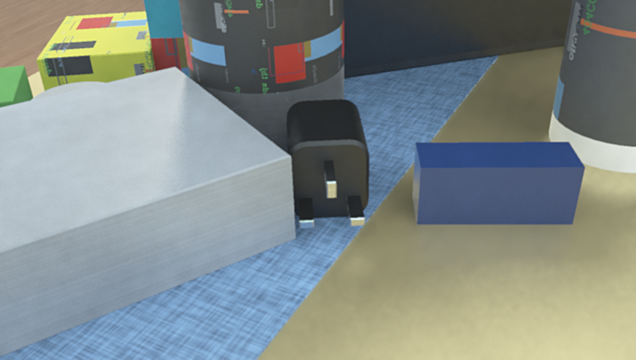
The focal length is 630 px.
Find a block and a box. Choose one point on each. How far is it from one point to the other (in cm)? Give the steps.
Block: pixel (496, 183), depth ≈ 27.9 cm
Box: pixel (97, 49), depth ≈ 41.9 cm
Difference in the image plane ≈ 24.1 cm
Depth difference = 41.9 - 27.9 = 14.0 cm
Distance = sqrt(difference in the image plane^2 + depth difference^2) = sqrt(24.1^2 + 14.0^2) = 27.9 cm
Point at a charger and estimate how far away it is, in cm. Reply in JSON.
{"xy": [328, 152], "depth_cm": 27.8}
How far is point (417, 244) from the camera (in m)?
0.280
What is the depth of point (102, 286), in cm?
23.8
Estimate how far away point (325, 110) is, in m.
0.303
